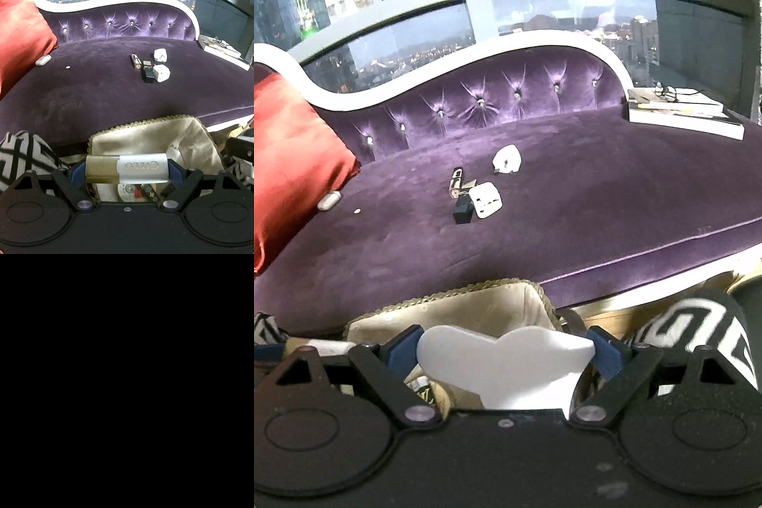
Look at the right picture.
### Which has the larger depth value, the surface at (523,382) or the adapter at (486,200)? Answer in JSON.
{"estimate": "adapter at (486,200)"}

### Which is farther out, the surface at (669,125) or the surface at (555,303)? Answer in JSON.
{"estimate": "surface at (669,125)"}

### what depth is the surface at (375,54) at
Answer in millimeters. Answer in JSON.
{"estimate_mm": 645}

